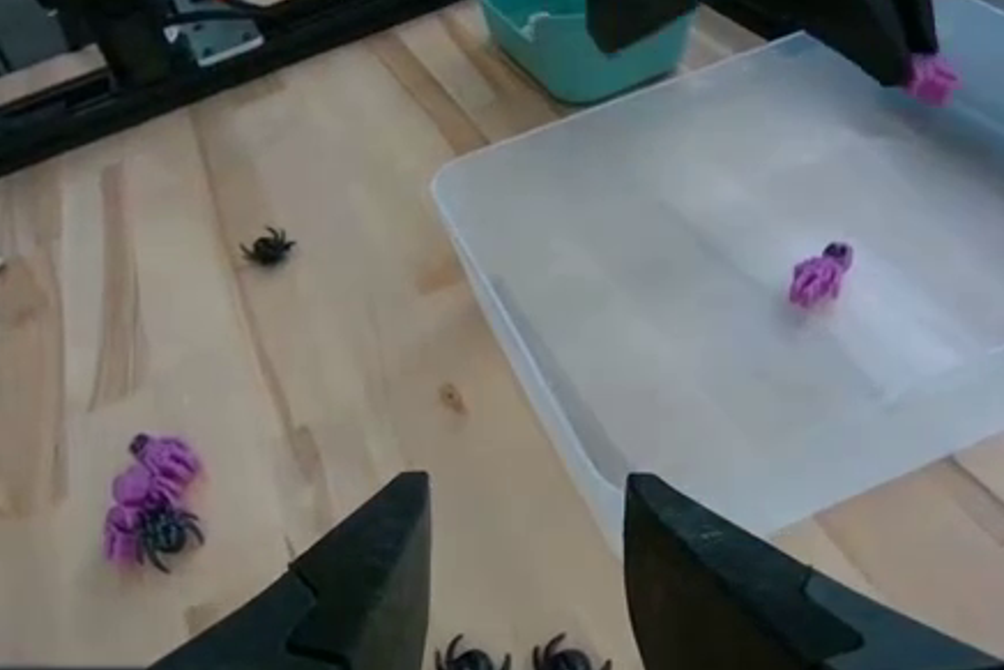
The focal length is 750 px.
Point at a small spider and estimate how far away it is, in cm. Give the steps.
Pixel: (164, 521)
Edges: (153, 565), (181, 509)
Span in the image = √((181 - 153)² + (565 - 509)²) = 63 px
Physical span ≈ 2.4 cm
Distance from the camera = focal length × physical span / span in the image = 750 × 2.4 / 63 = 28.6 cm
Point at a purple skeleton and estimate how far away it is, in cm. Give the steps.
Pixel: (820, 270)
Edges: (788, 297), (851, 260)
Span in the image = √((851 - 788)² + (297 - 260)²) = 73 px
Physical span ≈ 3.1 cm
Distance from the camera = focal length × physical span / span in the image = 750 × 3.1 / 73 = 31.8 cm
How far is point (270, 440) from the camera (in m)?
0.33
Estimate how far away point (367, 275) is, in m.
0.39
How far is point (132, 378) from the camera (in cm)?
37.0
